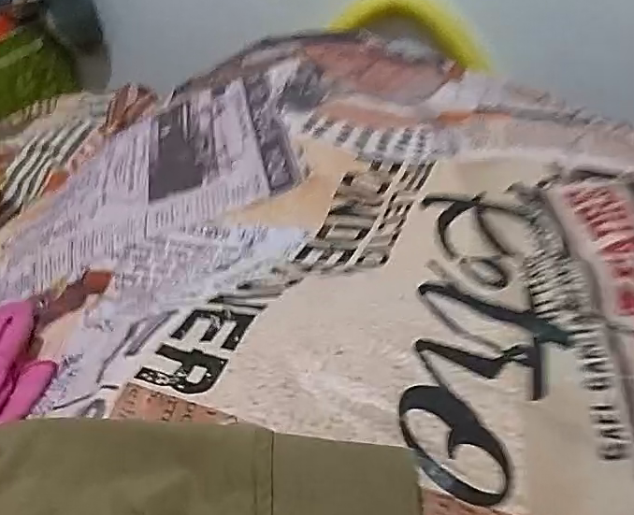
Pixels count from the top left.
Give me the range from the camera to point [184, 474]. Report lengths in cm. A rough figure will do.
Approximately 23 centimeters

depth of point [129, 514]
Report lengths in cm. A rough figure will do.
Approximately 21 centimeters

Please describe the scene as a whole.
A surface with a collage-like print of newspaper clippings, stripes and lettering in black and red fills most of the view. A plain olive-green item with a visible seam lies along the bottom, and part of a bright pink object is at the left edge. Behind the printed surface are a curved yellow object, a green item in the upper left corner and a pale grey background.

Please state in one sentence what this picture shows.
The picture shows a close view of a surface covered in a newspaper-style print with large dark lettering, with a plain olive-green item in front of it.

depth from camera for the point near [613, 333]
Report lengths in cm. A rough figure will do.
Approximately 28 centimeters

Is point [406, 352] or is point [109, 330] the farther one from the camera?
Point [109, 330]

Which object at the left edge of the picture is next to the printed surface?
A bright pink object

